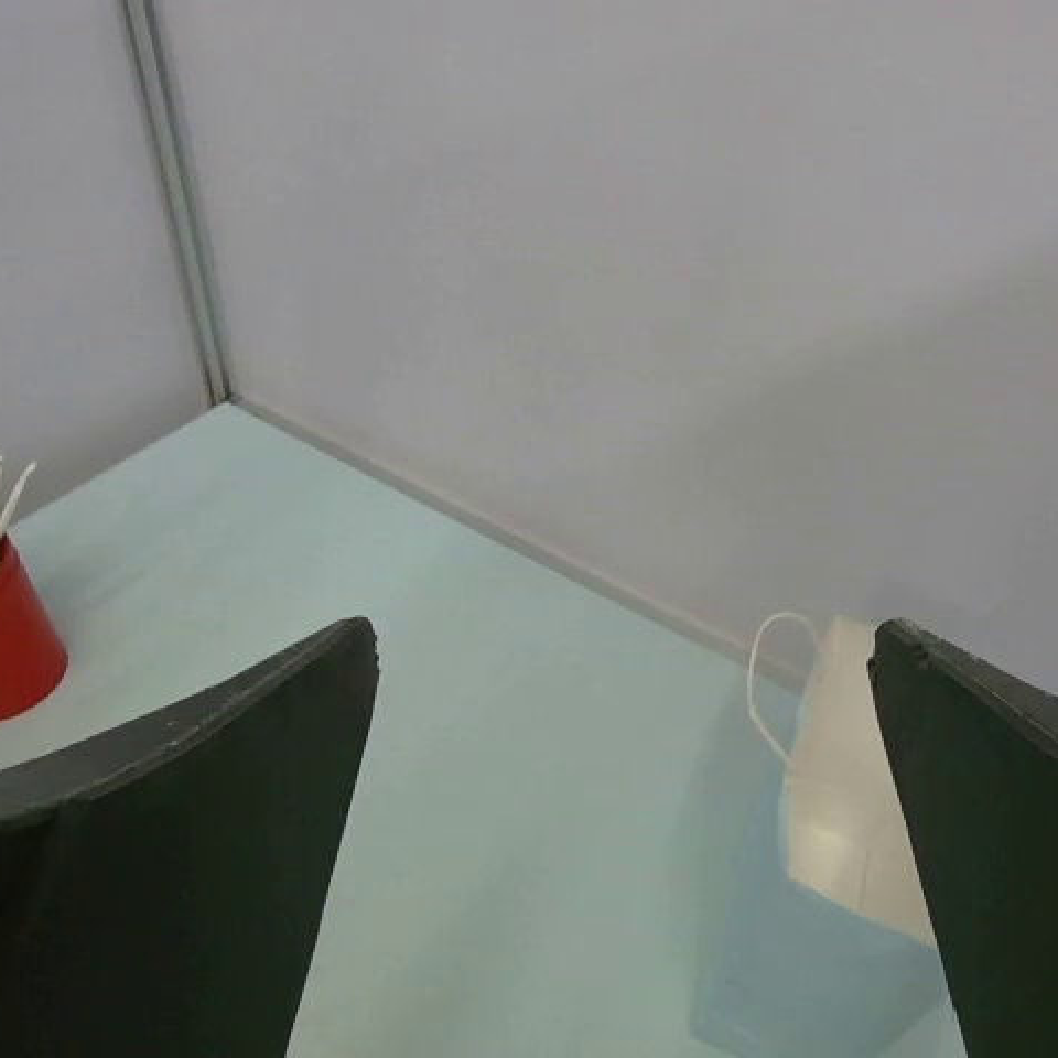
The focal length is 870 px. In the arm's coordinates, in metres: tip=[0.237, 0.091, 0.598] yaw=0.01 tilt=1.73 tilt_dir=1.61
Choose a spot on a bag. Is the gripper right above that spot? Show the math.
Bag: at (823, 970)
Spot straight below the gripper: below the picture
Gap right in the picture: about 0.174 m
Gap up in the picture: about 0.105 m
Picture right, in the arm's axes = (cos(yaw), sin(yaw)) = (cos(0.01), sin(0.01)) = (1.000, 0.010)
Picture up, in the arm's axes = (-sin(yaw), cos(yaw)) = (-0.010, 1.000)
Move = gap right * picture right + gap up * picture up = 0.174 * (1.000, 0.010) + 0.105 * (-0.010, 1.000) = (0.173, 0.107) m
Target = tip + move = (0.237, 0.091) + (0.173, 0.107) = (0.410, 0.198) m
Length of the move = sqrt(0.173^2 + 0.107^2) = 0.203 m
Lined up (within 0.02 m)? 0.203 >= 0.02, so no
